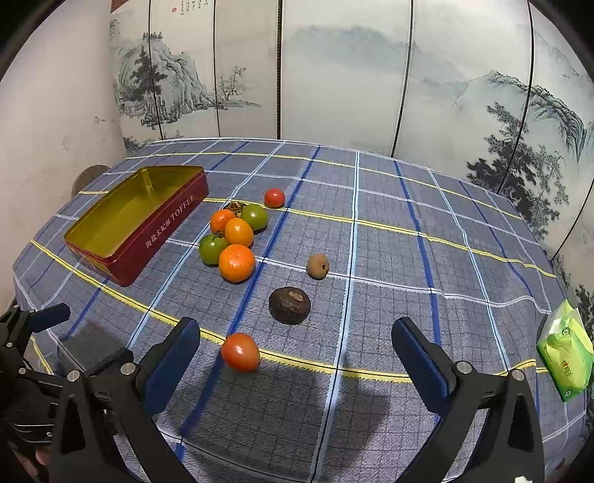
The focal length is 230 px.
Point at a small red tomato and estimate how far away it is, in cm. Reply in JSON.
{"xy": [240, 351], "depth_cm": 16.5}
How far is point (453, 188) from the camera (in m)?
0.461
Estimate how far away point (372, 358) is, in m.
0.187
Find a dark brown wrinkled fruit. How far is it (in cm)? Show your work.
Pixel: (289, 305)
Endpoints: (268, 305), (310, 305)
Apparent span = 310 - 268 = 42 px
Actual span ≈ 3.9 cm
Distance from the camera = focal length × actual span / apparent span = 230 × 3.9 / 42 = 21.4 cm
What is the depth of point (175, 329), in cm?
9.0
